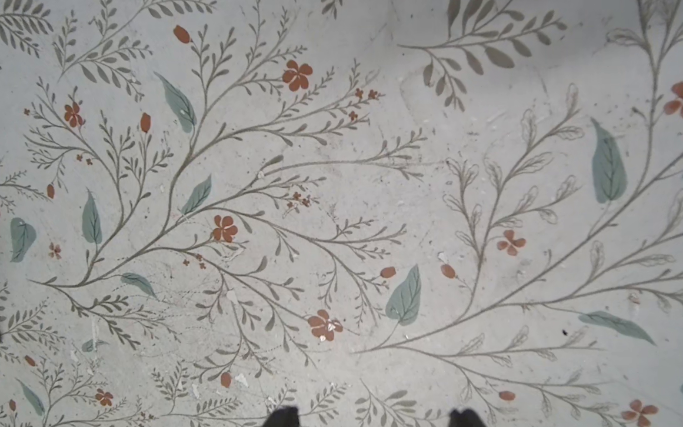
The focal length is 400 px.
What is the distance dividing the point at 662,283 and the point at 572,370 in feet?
0.191

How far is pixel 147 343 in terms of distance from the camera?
0.272 m

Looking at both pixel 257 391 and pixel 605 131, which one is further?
pixel 257 391

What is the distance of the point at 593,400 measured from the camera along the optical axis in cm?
19.1

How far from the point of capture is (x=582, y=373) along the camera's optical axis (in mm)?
189

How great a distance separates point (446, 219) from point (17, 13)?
261mm

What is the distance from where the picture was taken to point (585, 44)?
15.4 centimetres

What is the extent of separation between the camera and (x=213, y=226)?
0.765 feet

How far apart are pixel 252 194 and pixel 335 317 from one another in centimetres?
7.8

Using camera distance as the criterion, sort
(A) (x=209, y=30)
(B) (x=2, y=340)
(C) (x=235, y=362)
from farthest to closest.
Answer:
1. (B) (x=2, y=340)
2. (C) (x=235, y=362)
3. (A) (x=209, y=30)

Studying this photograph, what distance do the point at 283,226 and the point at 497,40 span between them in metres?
0.136

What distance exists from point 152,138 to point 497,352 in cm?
21.7

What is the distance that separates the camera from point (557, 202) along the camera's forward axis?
0.173 metres

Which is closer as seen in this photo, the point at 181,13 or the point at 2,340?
the point at 181,13

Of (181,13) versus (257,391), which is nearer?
(181,13)

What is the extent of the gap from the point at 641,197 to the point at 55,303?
355mm

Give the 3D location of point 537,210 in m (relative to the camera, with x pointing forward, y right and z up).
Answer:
(0.176, 0.092, 0.001)

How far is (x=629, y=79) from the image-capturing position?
152mm

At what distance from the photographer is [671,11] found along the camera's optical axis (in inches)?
5.59

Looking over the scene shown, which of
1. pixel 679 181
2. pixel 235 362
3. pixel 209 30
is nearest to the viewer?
pixel 679 181

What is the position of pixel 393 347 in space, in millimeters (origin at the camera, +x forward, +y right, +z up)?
(218, 29, -69)

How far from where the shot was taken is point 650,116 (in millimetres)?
153

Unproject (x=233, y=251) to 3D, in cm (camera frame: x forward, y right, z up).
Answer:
(23.3, -6.0, -2.0)
